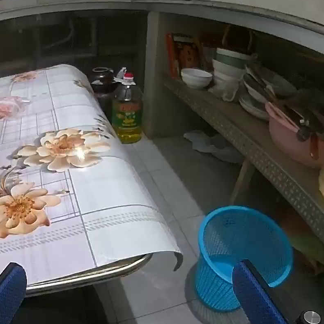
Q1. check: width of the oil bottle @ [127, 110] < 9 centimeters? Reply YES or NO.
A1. NO

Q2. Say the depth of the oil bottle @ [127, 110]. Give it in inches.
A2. 45.3 inches.

